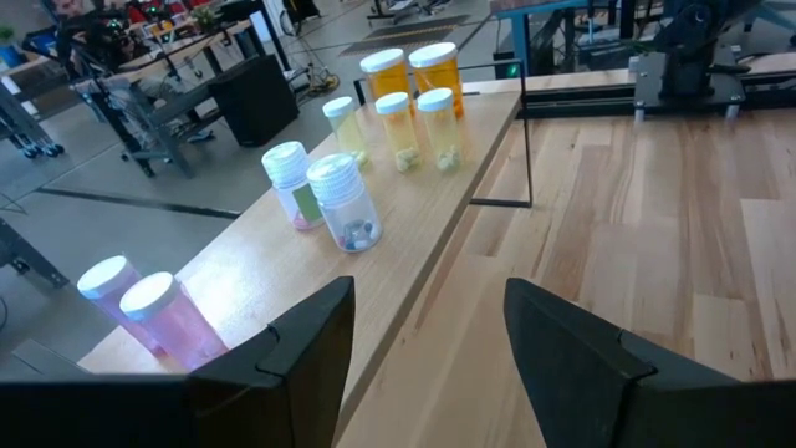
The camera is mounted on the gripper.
(1) At a constant speed, which of the white cap near column 435, row 54 or the pink bottle near column 158, row 305 would the camera reach later if heading straight for it?
A) the white cap
B) the pink bottle
Solution: A)
(2) Using only one horizontal arrow key, which one, left or right, walks a crosshair from the pink bottle near column 158, row 305 onto the white cap near column 435, row 54?
A) left
B) right
Solution: B)
(3) Would sliding the white cap near column 435, row 54 a little leftward in the image bring it nearer to the pink bottle near column 158, row 305?
A) no
B) yes
Solution: B)
(4) If the camera moved only as far as the white cap near column 435, row 54 is away, would it still fall short of the pink bottle near column 158, row 305?
A) yes
B) no
Solution: B)
